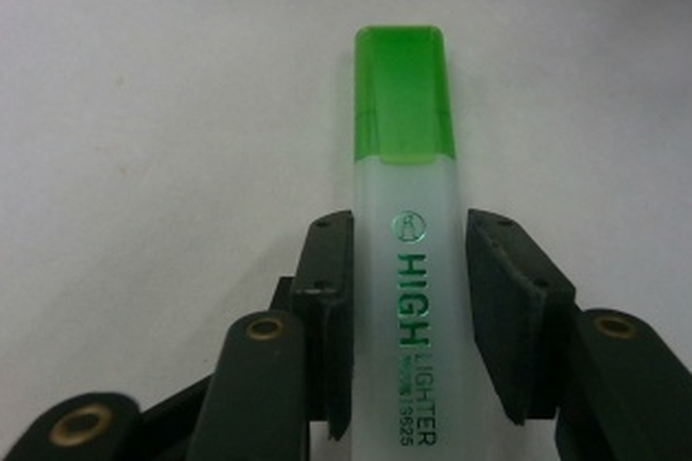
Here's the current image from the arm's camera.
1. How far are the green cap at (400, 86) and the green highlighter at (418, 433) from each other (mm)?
As the crow flies, the green cap at (400, 86) to the green highlighter at (418, 433) is 71 mm.
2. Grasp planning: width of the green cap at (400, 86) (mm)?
The width across the green cap at (400, 86) works out to 20 mm.
